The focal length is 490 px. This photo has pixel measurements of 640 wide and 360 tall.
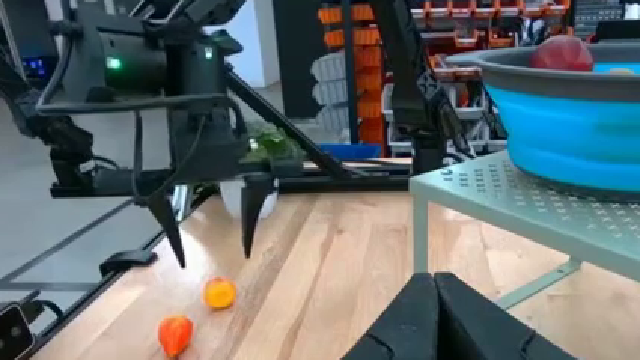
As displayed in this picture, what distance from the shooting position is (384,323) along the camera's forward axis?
7.6cm

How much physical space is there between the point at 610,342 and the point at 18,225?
3521 mm

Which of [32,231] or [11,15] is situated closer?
[32,231]

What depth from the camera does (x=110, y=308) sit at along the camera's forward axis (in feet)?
1.711

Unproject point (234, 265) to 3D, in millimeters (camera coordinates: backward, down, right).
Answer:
(-585, 102, -99)

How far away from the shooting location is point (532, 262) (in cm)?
51.6

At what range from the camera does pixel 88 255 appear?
8.851 feet

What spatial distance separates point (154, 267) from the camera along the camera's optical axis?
602 millimetres

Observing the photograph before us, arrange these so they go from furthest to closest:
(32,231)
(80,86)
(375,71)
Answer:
(32,231), (375,71), (80,86)

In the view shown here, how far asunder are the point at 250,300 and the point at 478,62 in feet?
1.081

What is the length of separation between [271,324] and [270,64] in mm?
5059

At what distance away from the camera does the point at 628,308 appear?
415 millimetres

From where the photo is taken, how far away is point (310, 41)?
4.291 m

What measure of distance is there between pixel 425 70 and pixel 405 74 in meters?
0.033

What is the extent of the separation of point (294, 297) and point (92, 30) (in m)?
0.294

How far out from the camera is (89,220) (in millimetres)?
3176

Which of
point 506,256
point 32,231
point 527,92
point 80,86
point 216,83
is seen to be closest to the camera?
point 527,92

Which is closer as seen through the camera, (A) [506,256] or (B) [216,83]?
(B) [216,83]

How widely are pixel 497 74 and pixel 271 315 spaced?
1.022 feet

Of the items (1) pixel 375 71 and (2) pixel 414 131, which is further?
(1) pixel 375 71

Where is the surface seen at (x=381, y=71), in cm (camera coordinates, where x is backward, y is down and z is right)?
(-274.8, -60.5, 35.3)

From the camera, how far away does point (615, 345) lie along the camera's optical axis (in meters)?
0.372

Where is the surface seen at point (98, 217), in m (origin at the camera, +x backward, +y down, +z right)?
(-3.216, 0.241, -1.364)
